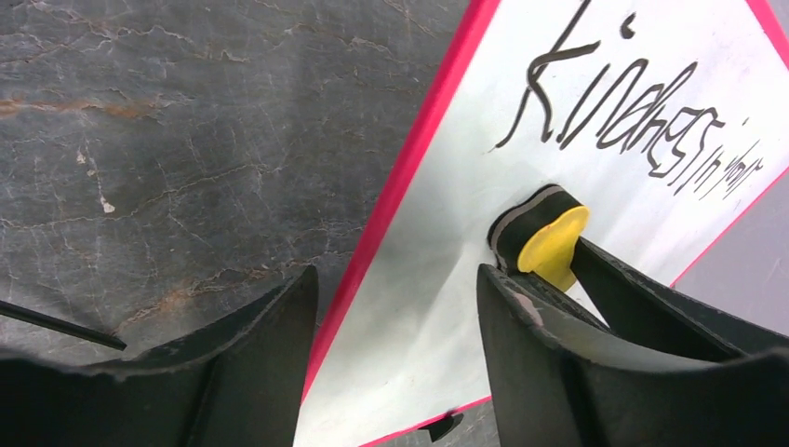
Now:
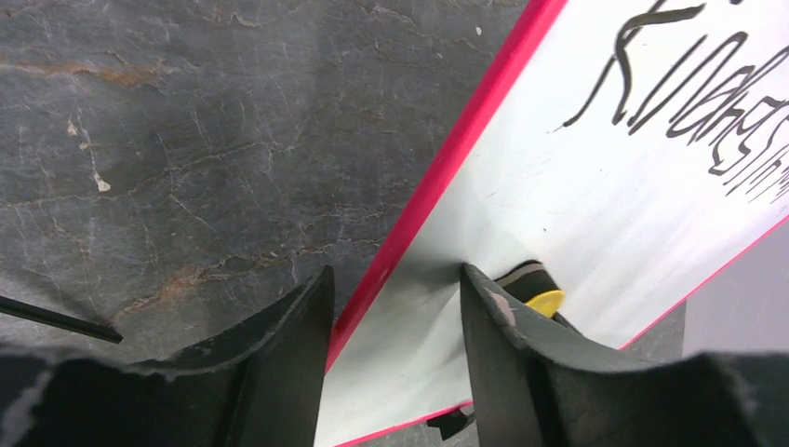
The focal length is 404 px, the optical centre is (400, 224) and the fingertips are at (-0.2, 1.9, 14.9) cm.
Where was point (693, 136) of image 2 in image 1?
[624, 145]
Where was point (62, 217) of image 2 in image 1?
[72, 237]
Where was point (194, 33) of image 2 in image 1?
[189, 69]
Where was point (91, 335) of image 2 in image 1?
[96, 342]
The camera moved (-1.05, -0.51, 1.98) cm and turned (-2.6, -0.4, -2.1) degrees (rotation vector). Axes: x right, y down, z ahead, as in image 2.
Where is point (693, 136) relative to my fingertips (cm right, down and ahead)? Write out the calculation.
In image 1: (624, 145)
Lens distortion: small
Corrected for the turn = (624, 145) rotated by (2.6, 0.4, 2.1) degrees = (633, 134)
Parallax in x = 633 - 693 = -60 px
Pixels from centre = 633 - 400 = 233 px
Depth = (focal length × move right - pixels from centre × move ahead) / parallax = (404 × (-1.05) - 233 × 1.98) / (-60) = (-424.2 - 461.34) / (-60) = -885.54 / (-60) = 14.8 cm
Right of the camera ≈ 10.9 cm
Down from the camera ≈ -3.3 cm
Offset = (right, down, depth) - fingertips = (10.9, -3.3, 14.8) - (-0.2, 1.9, 14.9) = (11.1, -5.2, -0.1) cm
If I closed now, would that point be between the fingertips? no
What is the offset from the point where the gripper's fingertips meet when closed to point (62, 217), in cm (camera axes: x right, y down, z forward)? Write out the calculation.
In image 1: (72, 237)
Lens distortion: small, but the point shifts too little to triangulate reliably
Depth ≈ 16.5 cm
Right of the camera ≈ -14.0 cm
Down from the camera ≈ -0.3 cm
Offset = (right, down, depth) - fingertips = (-14.0, -0.3, 16.5) - (-0.2, 1.9, 14.9) = (-13.8, -2.2, 1.6) cm
If I closed now, would that point be between the fingertips? no
